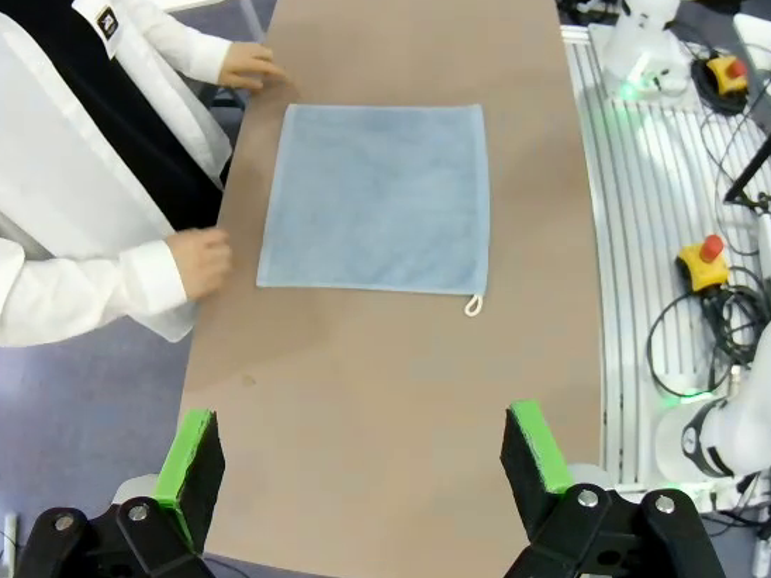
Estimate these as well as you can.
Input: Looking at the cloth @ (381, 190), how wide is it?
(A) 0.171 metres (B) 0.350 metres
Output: B
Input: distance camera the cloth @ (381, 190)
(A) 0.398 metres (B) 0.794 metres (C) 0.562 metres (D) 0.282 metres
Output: B
